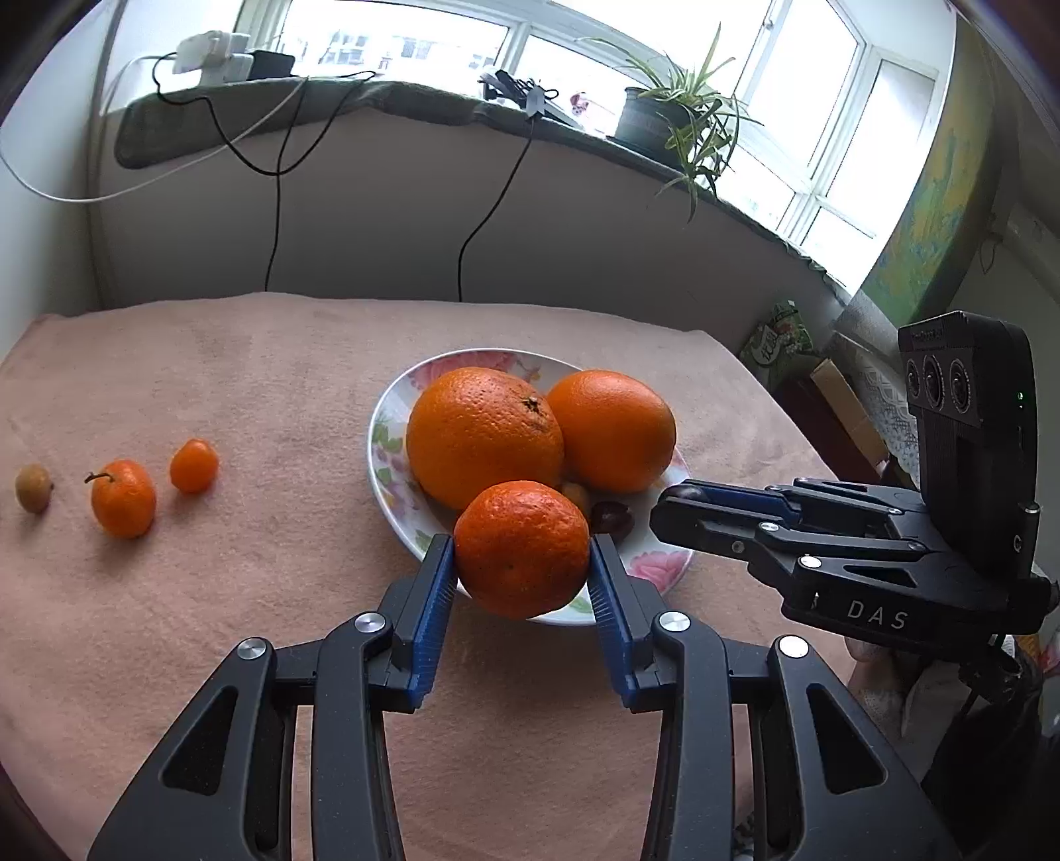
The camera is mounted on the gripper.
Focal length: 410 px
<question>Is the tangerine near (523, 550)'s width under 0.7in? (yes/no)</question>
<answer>no</answer>
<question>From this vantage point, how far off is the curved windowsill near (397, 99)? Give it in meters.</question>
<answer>0.294m.</answer>
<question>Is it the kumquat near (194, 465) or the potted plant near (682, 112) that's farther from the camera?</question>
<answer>The potted plant is deeper.</answer>
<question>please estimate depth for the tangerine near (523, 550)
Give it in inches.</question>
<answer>Close to 4.1in.</answer>
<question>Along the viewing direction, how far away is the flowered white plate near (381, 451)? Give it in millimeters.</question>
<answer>It's about 176mm away.</answer>
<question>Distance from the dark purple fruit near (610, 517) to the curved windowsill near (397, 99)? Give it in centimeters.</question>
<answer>approx 43.6cm</answer>
